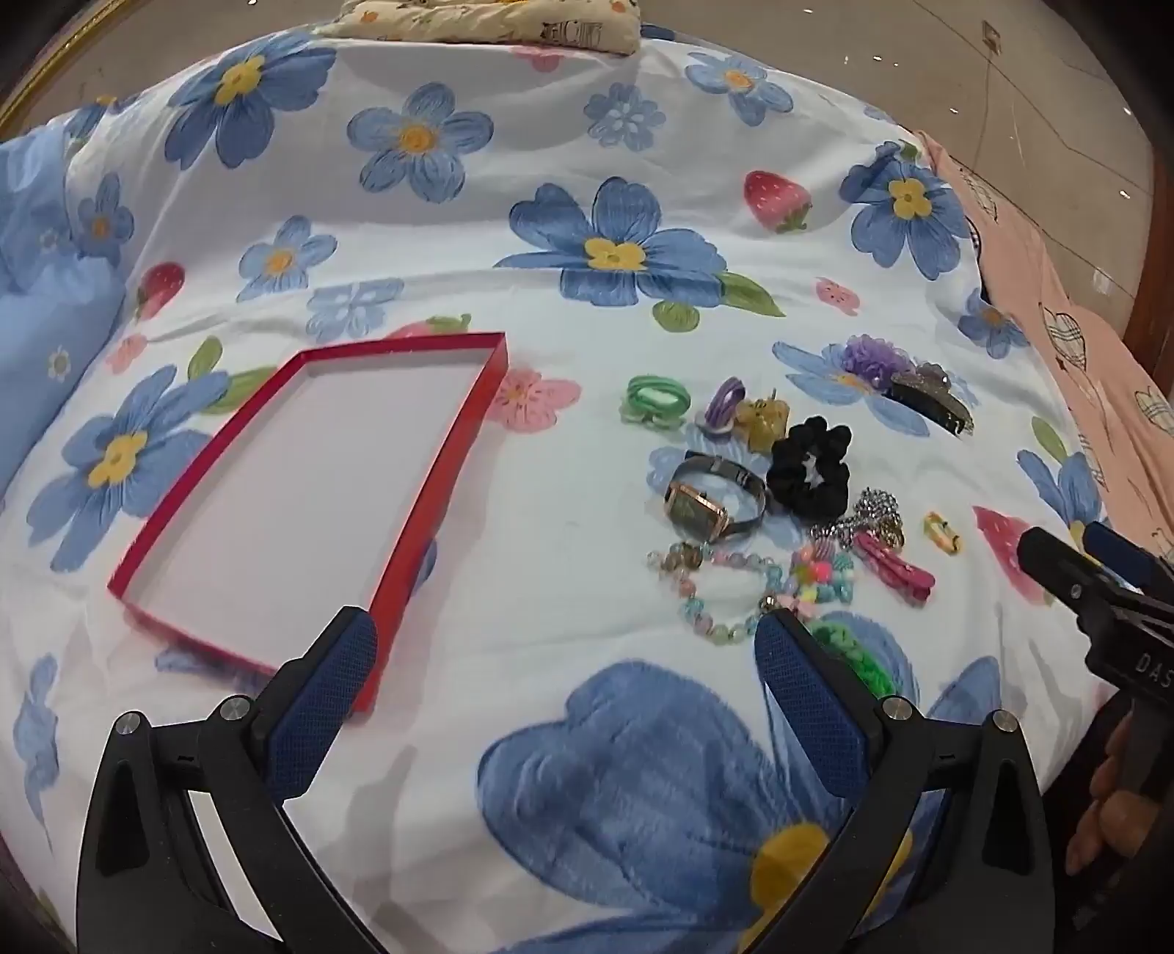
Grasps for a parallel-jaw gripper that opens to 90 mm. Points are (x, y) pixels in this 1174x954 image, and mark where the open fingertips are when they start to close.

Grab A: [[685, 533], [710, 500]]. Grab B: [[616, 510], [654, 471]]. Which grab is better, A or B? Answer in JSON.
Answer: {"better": "A", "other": "misses"}

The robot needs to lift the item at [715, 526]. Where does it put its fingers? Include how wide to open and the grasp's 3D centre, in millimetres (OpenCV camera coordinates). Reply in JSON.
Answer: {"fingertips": [[677, 536], [710, 493]], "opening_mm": 43, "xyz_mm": [71, 17, 242]}

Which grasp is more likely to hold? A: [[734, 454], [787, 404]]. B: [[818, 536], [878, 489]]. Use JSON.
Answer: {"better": "A", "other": "slips"}

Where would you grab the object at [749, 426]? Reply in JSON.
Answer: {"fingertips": [[742, 468], [867, 504]]}

